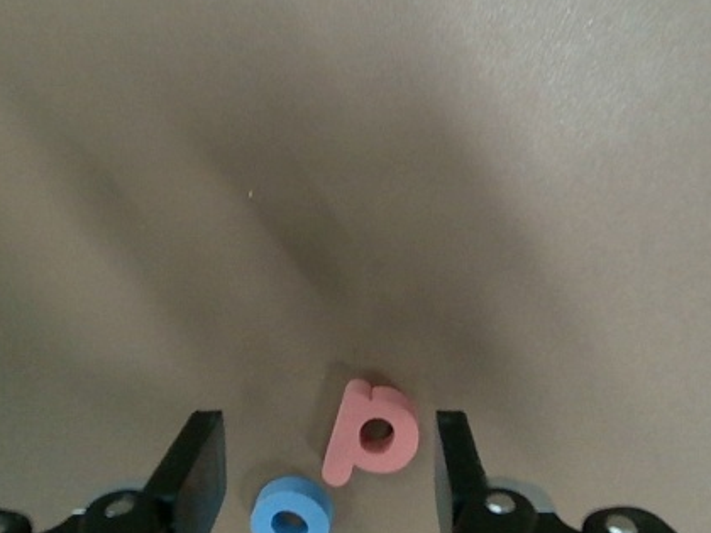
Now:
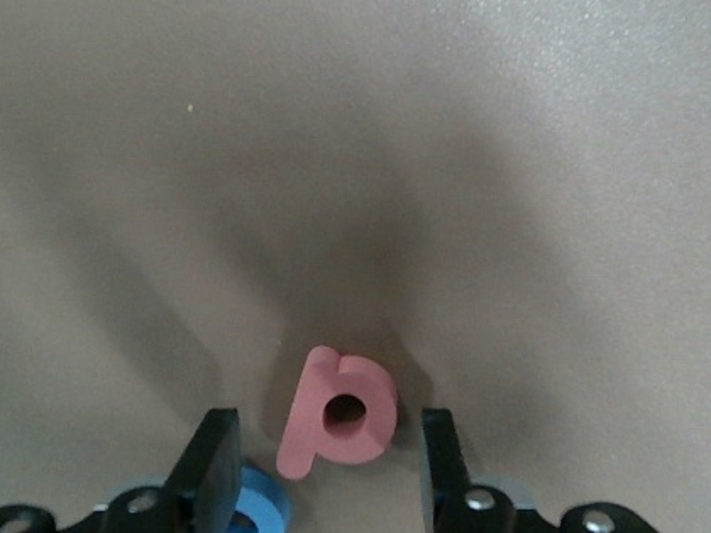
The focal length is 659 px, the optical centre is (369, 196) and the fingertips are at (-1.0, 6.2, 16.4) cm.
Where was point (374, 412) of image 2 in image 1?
[401, 432]
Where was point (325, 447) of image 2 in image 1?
[361, 460]
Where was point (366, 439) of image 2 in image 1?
[395, 453]
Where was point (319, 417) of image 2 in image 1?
[356, 435]
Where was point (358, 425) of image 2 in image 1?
[387, 442]
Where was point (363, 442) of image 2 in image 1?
[392, 456]
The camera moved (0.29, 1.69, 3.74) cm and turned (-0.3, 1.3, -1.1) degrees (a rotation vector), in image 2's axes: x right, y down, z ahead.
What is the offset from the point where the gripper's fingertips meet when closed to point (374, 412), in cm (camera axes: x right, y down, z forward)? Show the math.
In image 1: (401, 432)
Lens distortion: small, but the point shifts too little to triangulate reliably
Estimated depth ≈ 15.4 cm
Right of the camera = (x - centre x) × depth / focal length = (374 - 369) × 15.4 / 659 = 0.1 cm
Down from the camera = (y - centre y) × depth / focal length = (412 - 196) × 15.4 / 659 = 5.0 cm
Offset = (right, down, depth) - fingertips = (0.1, 5.0, 15.4) - (-1.0, 6.2, 16.4) = (1.1, -1.2, -1.0) cm
Between the fingers? maybe
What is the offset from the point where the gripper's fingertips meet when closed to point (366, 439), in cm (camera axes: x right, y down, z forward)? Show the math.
In image 1: (395, 453)
Lens distortion: small
Without the rotation = (395, 453) rotated by (0.3, -1.3, 1.1) degrees = (375, 449)
Parallax in y = 449 - 439 = 10 px
Pixels from centre = 449 - 196 = 253 px
Depth = (focal length × move down - pixels from centre × move ahead) / parallax = (659 × 1.69 - 253 × 3.74) / 10 = (1113.71 - 946.22) / 10 = 167.49 / 10 = 16.7 cm
Right of the camera = (x - centre x) × depth / focal length = (366 - 369) × 16.7 / 659 = -0.1 cm
Down from the camera = (y - centre y) × depth / focal length = (439 - 196) × 16.7 / 659 = 6.2 cm
Offset = (right, down, depth) - fingertips = (-0.1, 6.2, 16.7) - (-1.0, 6.2, 16.4) = (0.9, 0.0, 0.3) cm
Between the fingers? yes
